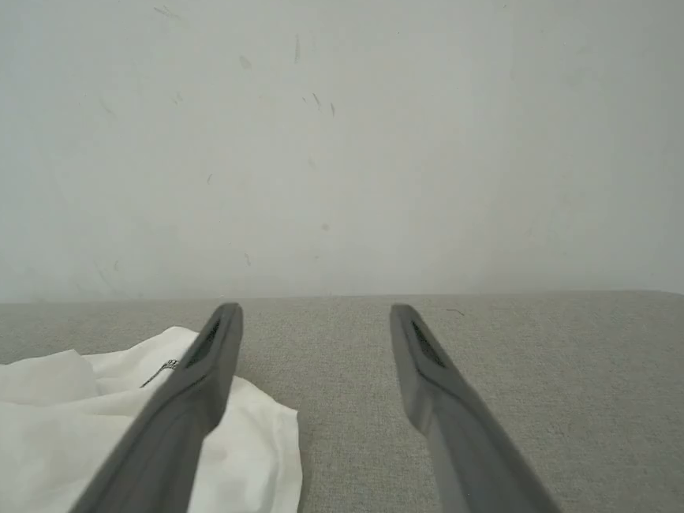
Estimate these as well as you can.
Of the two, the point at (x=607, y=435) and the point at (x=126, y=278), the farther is the point at (x=126, y=278).
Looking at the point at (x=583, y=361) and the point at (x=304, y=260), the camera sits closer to the point at (x=583, y=361).
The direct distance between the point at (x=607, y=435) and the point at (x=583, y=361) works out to 8.3 centimetres.
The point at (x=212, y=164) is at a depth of 52.4 centimetres.
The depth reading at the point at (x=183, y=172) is 53.2 centimetres.
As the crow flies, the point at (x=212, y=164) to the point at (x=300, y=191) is 12.5 centimetres.
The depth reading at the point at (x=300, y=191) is 53.2 centimetres.
